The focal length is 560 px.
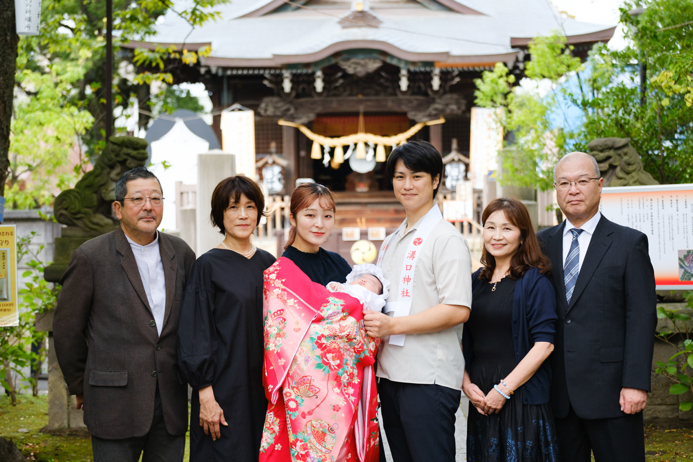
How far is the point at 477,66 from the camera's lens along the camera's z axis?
11766mm

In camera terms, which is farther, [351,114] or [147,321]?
[351,114]

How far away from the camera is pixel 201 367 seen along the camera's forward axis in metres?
2.60

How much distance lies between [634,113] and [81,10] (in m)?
11.2

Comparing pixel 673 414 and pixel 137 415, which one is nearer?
pixel 137 415

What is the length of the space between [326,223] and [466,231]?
816cm

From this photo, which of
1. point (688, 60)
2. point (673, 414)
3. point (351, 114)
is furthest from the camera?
point (351, 114)

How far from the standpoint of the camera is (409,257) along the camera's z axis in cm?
272

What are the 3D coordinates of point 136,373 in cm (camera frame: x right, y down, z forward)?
(-103, 70, 272)

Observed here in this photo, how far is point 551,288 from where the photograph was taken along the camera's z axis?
107 inches

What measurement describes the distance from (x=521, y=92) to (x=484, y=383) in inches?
295

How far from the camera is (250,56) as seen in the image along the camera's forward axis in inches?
479

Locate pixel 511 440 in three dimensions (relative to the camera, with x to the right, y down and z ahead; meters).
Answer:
(0.77, 0.97, 2.58)

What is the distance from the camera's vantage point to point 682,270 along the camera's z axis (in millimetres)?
4242

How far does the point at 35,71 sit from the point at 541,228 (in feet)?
43.5

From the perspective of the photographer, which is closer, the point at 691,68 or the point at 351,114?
the point at 691,68

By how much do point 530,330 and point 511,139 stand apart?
9569 millimetres

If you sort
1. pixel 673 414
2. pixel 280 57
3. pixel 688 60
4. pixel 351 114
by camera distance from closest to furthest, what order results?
pixel 688 60, pixel 673 414, pixel 280 57, pixel 351 114

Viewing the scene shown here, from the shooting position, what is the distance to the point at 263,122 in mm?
13805

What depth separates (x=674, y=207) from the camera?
4297mm

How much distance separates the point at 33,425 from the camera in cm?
492

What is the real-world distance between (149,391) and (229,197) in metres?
1.03

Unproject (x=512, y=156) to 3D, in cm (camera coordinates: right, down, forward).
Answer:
(252, -114, 845)
